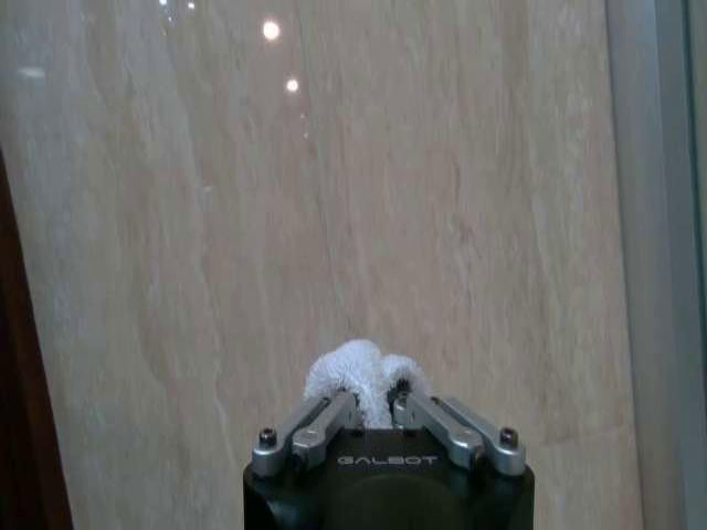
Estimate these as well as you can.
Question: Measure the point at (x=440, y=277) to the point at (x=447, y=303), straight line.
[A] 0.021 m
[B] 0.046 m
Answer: A

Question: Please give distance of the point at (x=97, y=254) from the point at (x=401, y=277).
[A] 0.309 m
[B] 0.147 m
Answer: A

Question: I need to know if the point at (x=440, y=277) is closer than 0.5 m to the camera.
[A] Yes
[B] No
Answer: A

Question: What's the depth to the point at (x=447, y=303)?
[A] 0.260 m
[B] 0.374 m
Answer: B

